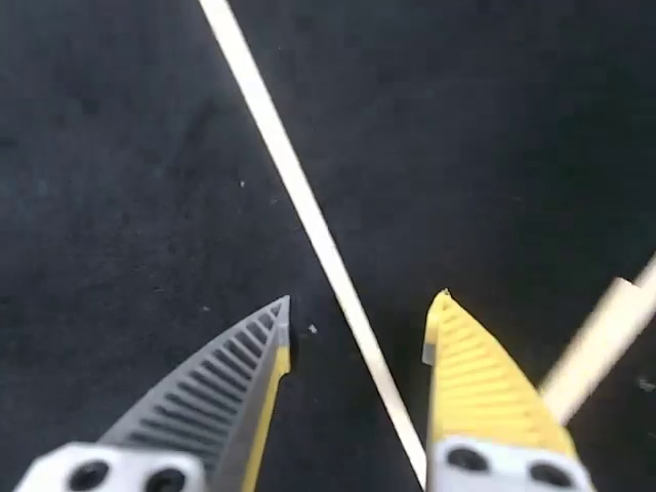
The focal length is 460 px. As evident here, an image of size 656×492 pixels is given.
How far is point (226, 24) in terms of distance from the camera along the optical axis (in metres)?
0.123

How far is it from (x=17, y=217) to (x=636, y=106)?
180mm

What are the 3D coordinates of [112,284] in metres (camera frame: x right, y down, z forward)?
(-0.062, 0.013, 0.141)

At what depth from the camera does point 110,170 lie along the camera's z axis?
5.21 inches

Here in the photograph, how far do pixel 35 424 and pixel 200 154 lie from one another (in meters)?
0.106

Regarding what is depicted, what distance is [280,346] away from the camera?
0.387 ft

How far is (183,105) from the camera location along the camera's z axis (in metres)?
0.129

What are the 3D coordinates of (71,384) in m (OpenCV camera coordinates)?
(-0.078, 0.046, 0.150)

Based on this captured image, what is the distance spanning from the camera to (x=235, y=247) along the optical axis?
0.139 m

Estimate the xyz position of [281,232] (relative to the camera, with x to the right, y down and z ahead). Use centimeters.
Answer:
(-1.0, -0.2, 13.8)

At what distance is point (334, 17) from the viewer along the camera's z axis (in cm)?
12.5

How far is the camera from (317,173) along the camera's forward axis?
134 mm

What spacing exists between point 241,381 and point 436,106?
9.0 centimetres

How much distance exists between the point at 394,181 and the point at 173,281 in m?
0.072

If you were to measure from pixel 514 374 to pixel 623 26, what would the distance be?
0.102 m

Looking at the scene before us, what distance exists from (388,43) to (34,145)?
10.2 centimetres

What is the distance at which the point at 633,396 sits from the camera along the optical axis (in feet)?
0.512

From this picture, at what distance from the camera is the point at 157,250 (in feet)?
0.454
